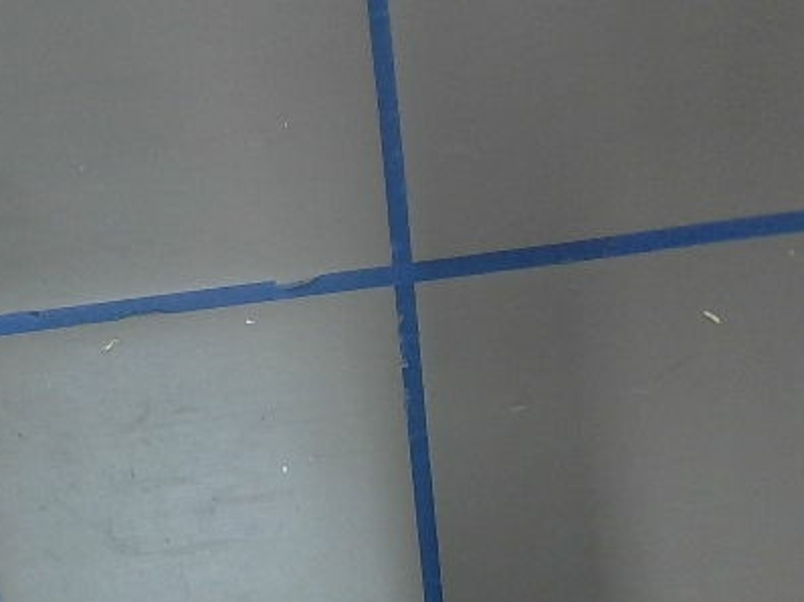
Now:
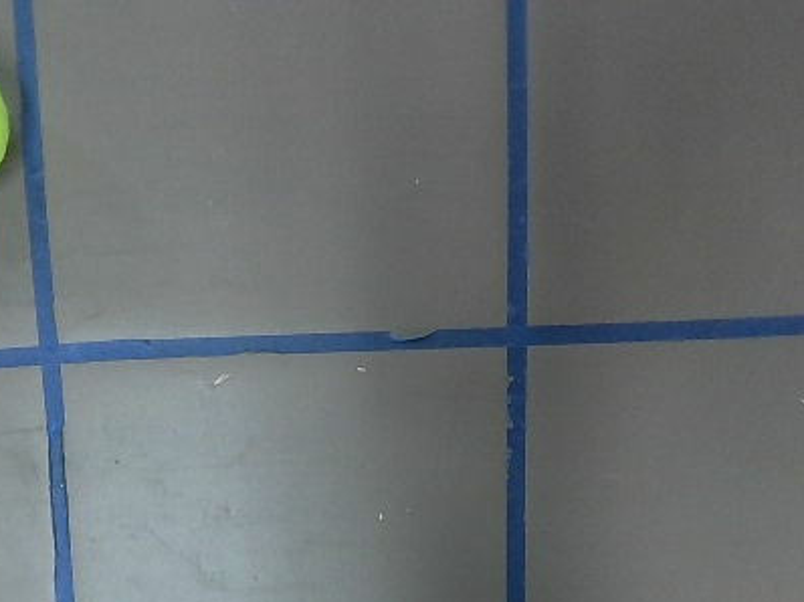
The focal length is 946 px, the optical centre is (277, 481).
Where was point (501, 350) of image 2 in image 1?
[389, 289]
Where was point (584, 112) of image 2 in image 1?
[449, 36]
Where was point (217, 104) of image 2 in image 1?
[77, 67]
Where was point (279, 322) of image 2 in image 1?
[163, 282]
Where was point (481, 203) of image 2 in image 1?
[353, 141]
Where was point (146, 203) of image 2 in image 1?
[19, 174]
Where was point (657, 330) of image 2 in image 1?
[546, 254]
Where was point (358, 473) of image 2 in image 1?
[258, 427]
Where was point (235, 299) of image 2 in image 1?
[117, 263]
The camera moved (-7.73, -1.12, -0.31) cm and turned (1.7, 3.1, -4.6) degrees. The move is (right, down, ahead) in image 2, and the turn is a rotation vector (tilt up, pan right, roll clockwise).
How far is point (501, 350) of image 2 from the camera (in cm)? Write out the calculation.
Match in image 1: (389, 289)
Lens distortion: small
Without the rotation = (389, 289) rotated by (-1.7, -3.1, 4.6) degrees = (351, 326)
Shift in x = 351 - 501 = -150 px
Pixels from centre = 351 - 277 = 74 px
Depth = (focal length · move right - pixels from centre · move ahead) / shift = (946 · (-7.73) - 74 · (-0.31)) / (-150) = (-7312.58 - (-22.94)) / (-150) = -7289.64 / (-150) = 48.6 cm
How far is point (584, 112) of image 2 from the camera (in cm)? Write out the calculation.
Match in image 1: (449, 36)
Lens distortion: small
Without the rotation = (449, 36) rotated by (-1.7, -3.1, 4.6) degrees = (428, 86)
Shift in x = 428 - 584 = -156 px
Pixels from centre = 428 - 277 = 151 px
Depth = (focal length · move right - pixels from centre · move ahead) / shift = (946 · (-7.73) - 151 · (-0.31)) / (-156) = (-7312.58 - (-46.81)) / (-156) = -7265.77 / (-156) = 46.6 cm
